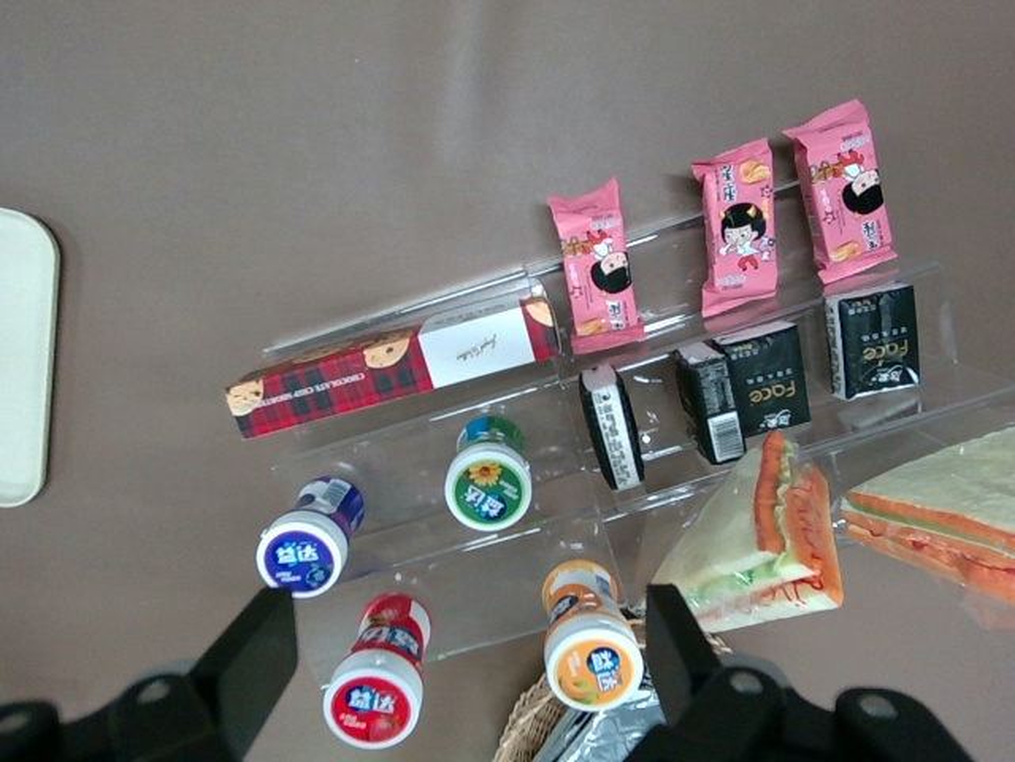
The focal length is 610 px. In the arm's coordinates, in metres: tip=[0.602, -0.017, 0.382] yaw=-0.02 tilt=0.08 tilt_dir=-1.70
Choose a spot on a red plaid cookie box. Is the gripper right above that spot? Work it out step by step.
Red plaid cookie box: at (487, 337)
Where the gripper would land: (505, 374)
Gap right in the image ~ -0.012 m
Gap up in the image ~ 0.026 m
Image right, in the arm's axes = (cos(yaw), sin(yaw)) = (cos(-0.02), sin(-0.02)) = (1.000, -0.020)
Image up, in the arm's axes = (-sin(yaw), cos(yaw)) = (0.020, 1.000)
Move = gap right * image right + gap up * image up = -0.012 * (1.000, -0.020) + 0.026 * (0.020, 1.000) = (-0.011, 0.026) m
Goal = tip + move = (0.602, -0.017) + (-0.011, 0.026) = (0.591, 0.009) m
Distance to move = sqrt((-0.011)**2 + 0.026**2) = 0.028 m
Lined up (within 0.02 m)? 0.028 >= 0.02, so no
